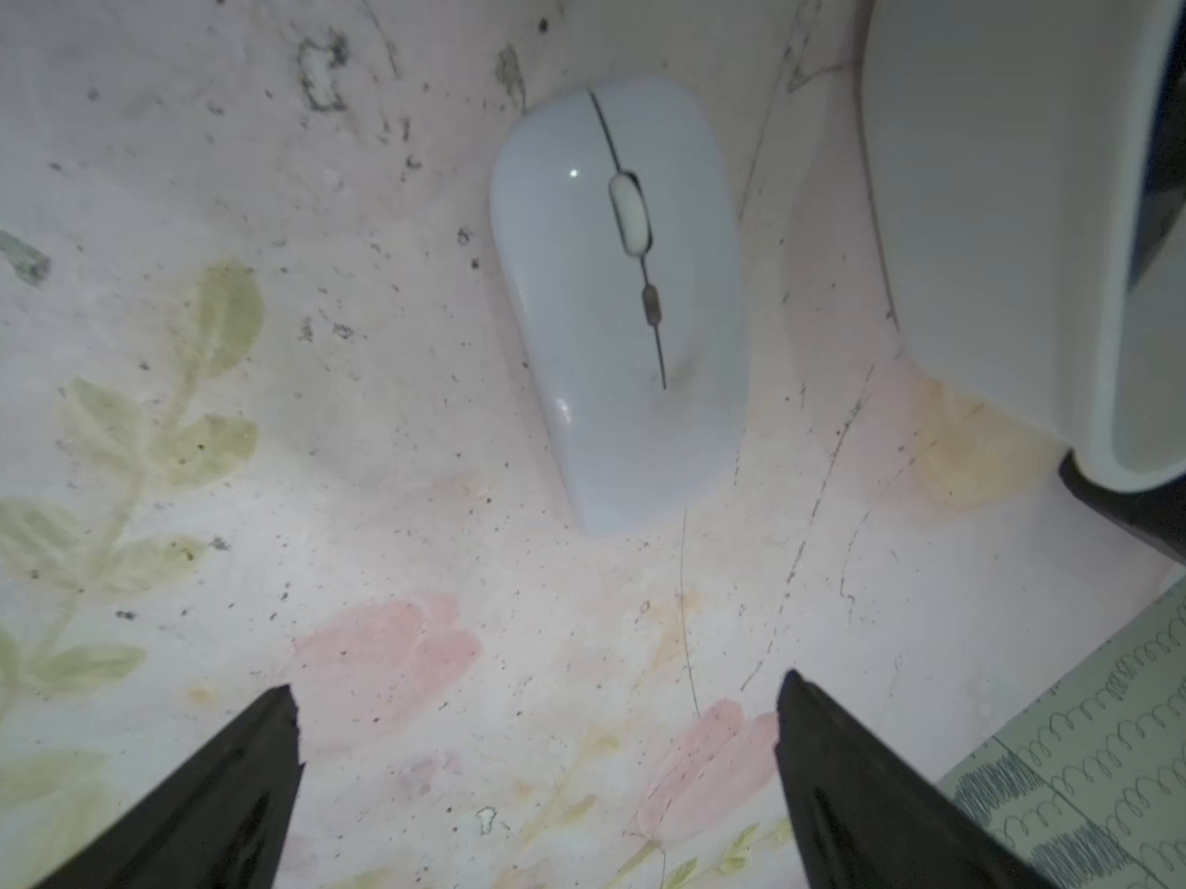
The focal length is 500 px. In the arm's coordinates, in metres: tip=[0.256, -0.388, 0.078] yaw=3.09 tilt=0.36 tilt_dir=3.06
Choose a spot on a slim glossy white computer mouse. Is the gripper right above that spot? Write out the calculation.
Slim glossy white computer mouse: pixel (612, 201)
Where the gripper would land: (464, 516)
Error right in the image ≈ 0.032 m
Error up in the image ≈ 0.081 m
Image right, in the arm's axes = (cos(yaw), sin(yaw)) = (cos(3.09), sin(3.09)) = (-0.999, 0.052)
Image up, in the arm's axes = (-sin(yaw), cos(yaw)) = (-0.052, -0.999)
Move = error right × image right + error up × image up = 0.032 × (-0.999, 0.052) + 0.081 × (-0.052, -0.999) = (-0.036, -0.079) m
Target = tip + move = (0.256, -0.388) + (-0.036, -0.079) = (0.220, -0.467) m
Length of the move = √((-0.036)² + (-0.079)²) = 0.087 m
Lined up (within 0.02 m)? 0.087 ≥ 0.02, so no
